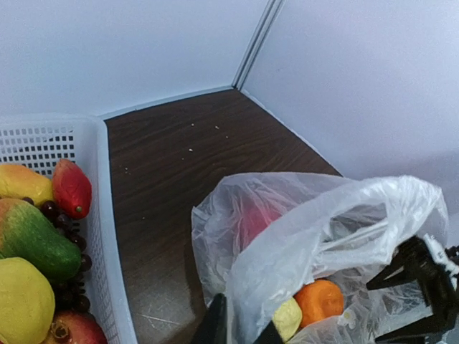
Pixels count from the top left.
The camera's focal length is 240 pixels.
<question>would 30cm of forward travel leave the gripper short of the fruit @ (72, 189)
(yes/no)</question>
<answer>No.</answer>
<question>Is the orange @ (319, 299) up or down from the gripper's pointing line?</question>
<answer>Down.</answer>
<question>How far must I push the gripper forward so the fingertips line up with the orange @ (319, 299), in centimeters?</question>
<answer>About 13.4cm.</answer>
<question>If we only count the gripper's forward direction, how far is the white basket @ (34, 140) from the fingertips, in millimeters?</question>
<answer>About 190mm.</answer>
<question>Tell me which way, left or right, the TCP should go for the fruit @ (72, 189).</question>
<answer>Left.</answer>
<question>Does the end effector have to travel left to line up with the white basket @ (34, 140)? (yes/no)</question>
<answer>Yes.</answer>
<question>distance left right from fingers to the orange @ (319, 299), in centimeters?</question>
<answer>11.2cm right.</answer>
